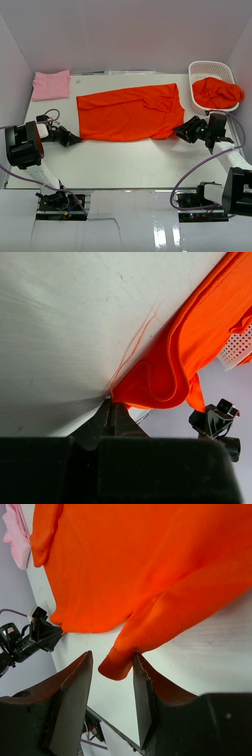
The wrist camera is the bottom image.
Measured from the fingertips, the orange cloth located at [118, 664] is 0.9 centimeters away.
